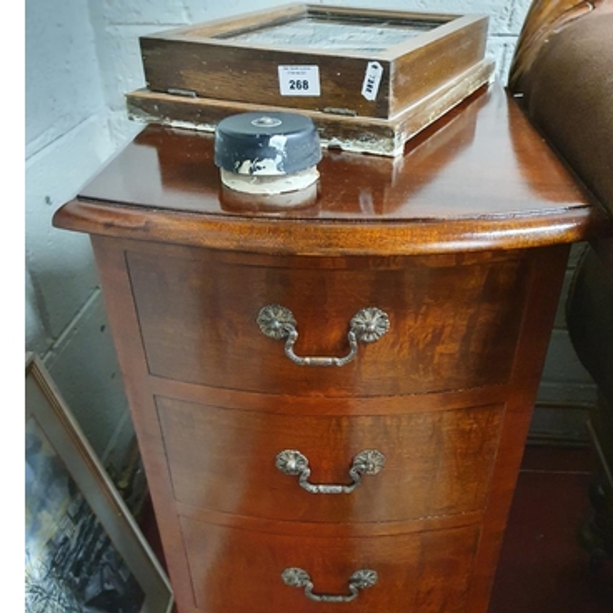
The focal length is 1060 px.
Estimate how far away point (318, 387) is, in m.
1.127
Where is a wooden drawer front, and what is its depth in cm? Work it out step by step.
Position in the image: (323, 310)
Endpoints: (140, 317), (517, 330)
Apparent size = √((517 - 140)² + (330 - 317)²) = 377 px
Real size ≈ 39.2 cm
Depth = focal length · real size / apparent size = 1060 · 39.2 / 377 = 110.2 cm
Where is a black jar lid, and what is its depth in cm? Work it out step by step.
Position in the image: (267, 144)
Endpoints: (214, 145), (318, 142)
Apparent size = √((318 - 214)² + (145 - 142)²) = 104 px
Real size ≈ 10.3 cm
Depth = focal length · real size / apparent size = 1060 · 10.3 / 104 = 105.0 cm
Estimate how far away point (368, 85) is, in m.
1.130
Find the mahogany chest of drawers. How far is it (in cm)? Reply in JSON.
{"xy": [335, 420], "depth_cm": 115.8}
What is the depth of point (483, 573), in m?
1.355
